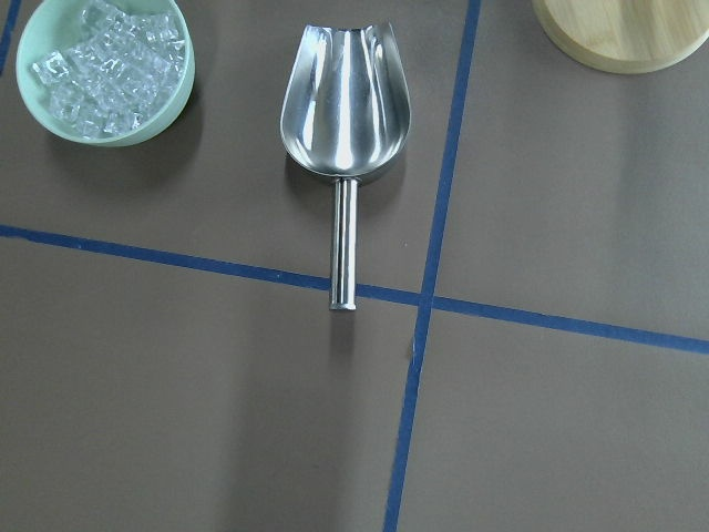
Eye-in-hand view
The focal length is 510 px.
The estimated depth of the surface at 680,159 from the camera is 0.397 m.
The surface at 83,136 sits 0.388 m from the camera.
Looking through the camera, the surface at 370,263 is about 0.406 m away.
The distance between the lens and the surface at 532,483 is 0.379 m.
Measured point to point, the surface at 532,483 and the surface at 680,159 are 0.274 m apart.
